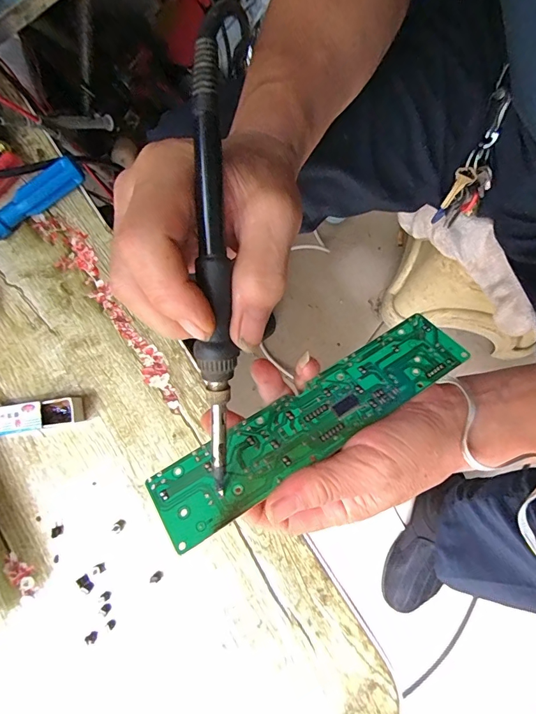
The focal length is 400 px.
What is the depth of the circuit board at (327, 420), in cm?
24.0
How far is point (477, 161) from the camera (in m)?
0.407
